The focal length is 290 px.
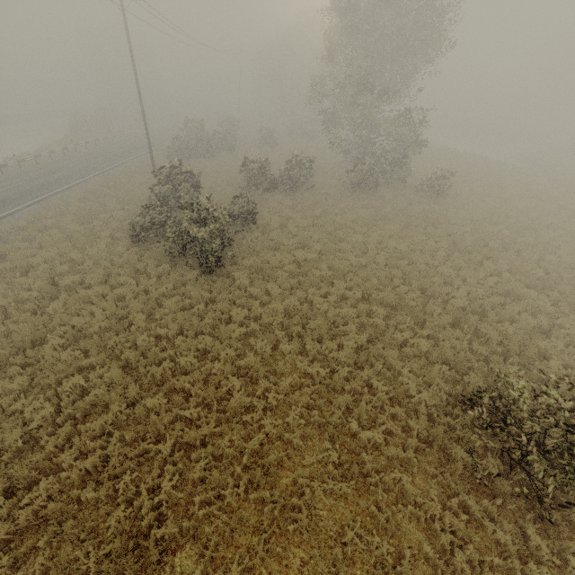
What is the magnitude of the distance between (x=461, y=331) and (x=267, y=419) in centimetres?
812

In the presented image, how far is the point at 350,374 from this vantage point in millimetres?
9070

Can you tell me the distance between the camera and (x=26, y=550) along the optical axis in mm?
5582

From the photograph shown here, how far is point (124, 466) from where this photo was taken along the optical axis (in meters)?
6.61

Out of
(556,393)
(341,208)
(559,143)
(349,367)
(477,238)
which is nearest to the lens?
(556,393)

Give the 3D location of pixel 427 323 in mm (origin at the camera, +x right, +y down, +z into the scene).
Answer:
(5239, 1365, 10781)

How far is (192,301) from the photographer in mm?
11703

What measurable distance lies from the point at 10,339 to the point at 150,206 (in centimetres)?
826

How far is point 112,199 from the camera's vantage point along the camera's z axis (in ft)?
66.9

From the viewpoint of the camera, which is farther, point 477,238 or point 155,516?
point 477,238

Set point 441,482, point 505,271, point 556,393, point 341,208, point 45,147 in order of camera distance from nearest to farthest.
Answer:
point 556,393, point 441,482, point 505,271, point 341,208, point 45,147

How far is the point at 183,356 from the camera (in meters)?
9.47

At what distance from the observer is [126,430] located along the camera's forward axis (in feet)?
24.9

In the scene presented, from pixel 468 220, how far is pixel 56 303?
22825mm

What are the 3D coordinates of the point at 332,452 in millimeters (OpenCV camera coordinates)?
(1150, 4178, 7285)

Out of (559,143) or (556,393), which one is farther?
(559,143)

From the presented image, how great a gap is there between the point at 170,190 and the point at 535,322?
18769mm

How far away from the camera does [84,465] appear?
6.48 metres

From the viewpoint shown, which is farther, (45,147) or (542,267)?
(45,147)
